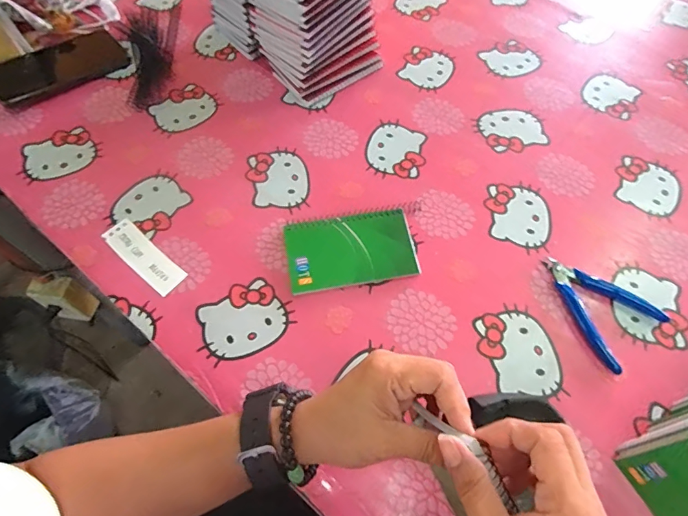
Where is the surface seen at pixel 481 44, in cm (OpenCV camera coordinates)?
(20.2, -31.1, 62.2)

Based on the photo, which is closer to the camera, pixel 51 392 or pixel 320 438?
pixel 320 438

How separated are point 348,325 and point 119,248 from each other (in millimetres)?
257

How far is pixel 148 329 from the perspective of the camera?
1.404 feet

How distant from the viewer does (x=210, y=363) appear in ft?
1.352

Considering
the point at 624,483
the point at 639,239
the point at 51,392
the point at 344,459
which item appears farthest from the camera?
the point at 51,392

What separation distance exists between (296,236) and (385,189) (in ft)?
0.396

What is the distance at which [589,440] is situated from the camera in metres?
0.374

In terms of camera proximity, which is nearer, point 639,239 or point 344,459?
point 344,459

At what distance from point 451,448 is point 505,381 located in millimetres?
177

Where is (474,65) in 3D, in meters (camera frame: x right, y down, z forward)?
(0.185, -0.272, 0.602)

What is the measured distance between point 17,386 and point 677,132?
3.957 feet

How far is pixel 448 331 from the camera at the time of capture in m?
0.423

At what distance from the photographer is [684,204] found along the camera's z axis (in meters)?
0.488

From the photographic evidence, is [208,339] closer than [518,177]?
Yes

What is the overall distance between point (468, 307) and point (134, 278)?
338 mm

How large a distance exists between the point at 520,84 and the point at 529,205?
0.202 meters

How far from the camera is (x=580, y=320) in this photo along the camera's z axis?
1.384 feet

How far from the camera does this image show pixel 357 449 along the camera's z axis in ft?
0.882

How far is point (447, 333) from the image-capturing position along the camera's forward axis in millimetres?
422

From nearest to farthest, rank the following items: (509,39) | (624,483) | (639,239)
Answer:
(624,483)
(639,239)
(509,39)

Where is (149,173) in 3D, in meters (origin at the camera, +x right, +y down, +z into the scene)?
(-0.227, -0.100, 0.514)

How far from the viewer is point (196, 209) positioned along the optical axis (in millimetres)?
492
